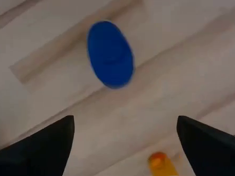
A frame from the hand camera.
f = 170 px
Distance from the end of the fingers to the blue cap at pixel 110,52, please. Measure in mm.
71
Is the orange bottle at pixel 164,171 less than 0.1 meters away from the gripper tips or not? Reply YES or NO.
NO.
